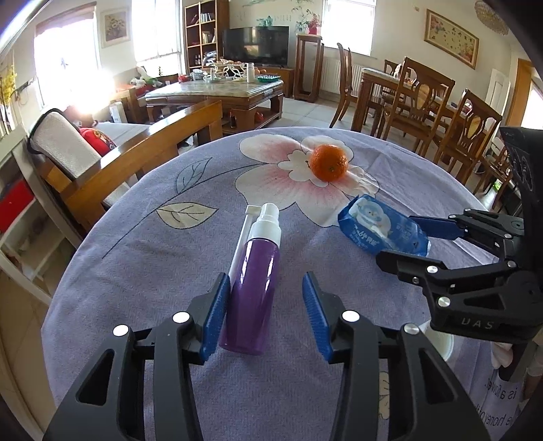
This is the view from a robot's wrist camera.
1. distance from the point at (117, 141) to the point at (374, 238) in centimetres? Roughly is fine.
About 154 centimetres apart.
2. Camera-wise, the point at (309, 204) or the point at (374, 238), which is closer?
That's the point at (374, 238).
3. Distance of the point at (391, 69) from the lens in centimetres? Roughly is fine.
195 centimetres.
